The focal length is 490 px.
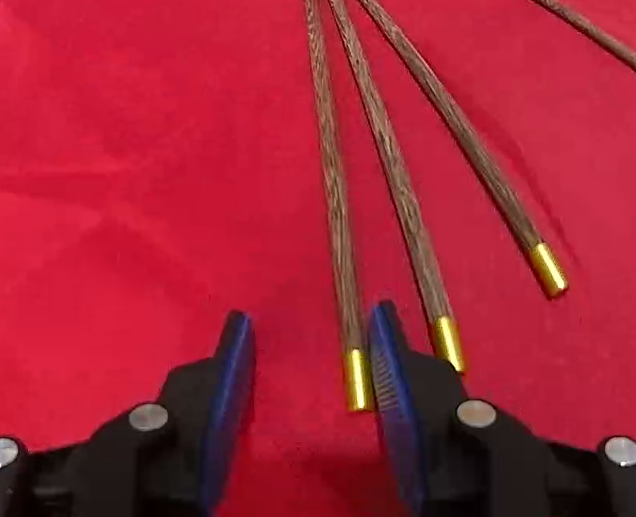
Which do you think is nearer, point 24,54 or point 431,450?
point 431,450

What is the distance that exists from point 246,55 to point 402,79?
0.069m

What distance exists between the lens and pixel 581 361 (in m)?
0.124

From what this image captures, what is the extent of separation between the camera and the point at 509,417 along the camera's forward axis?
0.079 meters

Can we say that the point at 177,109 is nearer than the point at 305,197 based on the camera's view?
No

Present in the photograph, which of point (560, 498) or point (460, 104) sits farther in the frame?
point (460, 104)

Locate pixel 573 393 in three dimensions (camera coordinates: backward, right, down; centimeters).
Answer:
(-12.0, 7.0, 3.9)

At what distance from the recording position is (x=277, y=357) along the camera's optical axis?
133 mm

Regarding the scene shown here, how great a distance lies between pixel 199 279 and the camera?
0.484ft

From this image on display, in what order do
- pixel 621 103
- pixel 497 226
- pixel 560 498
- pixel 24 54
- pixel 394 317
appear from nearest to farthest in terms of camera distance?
pixel 560 498 → pixel 394 317 → pixel 497 226 → pixel 621 103 → pixel 24 54

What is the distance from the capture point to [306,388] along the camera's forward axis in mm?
129

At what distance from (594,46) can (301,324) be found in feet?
0.622

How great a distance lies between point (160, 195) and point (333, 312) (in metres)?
0.074

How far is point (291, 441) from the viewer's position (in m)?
0.121

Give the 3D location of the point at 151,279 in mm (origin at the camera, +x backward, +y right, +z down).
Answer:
(-148, -51, 7)

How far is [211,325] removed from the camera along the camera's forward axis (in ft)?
0.458

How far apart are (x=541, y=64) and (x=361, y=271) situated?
0.129m

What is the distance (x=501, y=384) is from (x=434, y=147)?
0.085 m

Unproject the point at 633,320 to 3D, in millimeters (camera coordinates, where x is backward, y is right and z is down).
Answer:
(-128, 96, 21)

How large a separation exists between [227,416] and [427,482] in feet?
0.130

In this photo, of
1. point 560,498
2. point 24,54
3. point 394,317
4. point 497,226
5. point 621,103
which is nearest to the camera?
point 560,498

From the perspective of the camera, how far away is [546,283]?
135 mm

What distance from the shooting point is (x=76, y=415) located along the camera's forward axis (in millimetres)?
126
